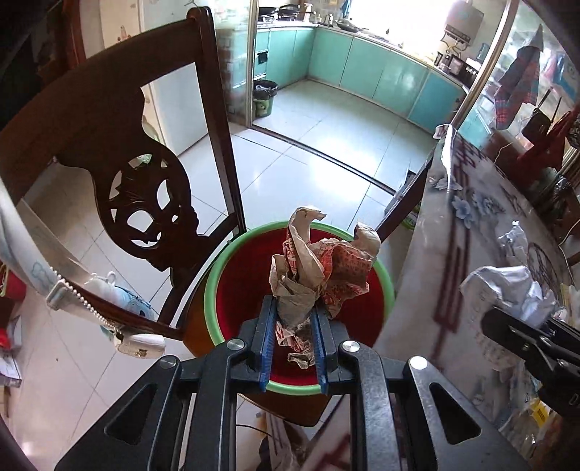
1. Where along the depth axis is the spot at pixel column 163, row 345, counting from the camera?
34.7 centimeters
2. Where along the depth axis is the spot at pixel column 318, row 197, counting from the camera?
126.3 centimeters
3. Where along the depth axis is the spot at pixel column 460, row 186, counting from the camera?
32.5 centimeters
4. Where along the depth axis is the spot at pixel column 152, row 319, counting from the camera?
40.8 centimeters
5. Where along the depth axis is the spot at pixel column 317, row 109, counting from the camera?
179.6 centimeters
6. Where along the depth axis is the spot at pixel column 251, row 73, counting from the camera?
114.2 centimeters
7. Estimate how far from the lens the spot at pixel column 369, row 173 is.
143.8 centimeters
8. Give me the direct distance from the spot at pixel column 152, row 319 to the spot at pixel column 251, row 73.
149.2 centimeters
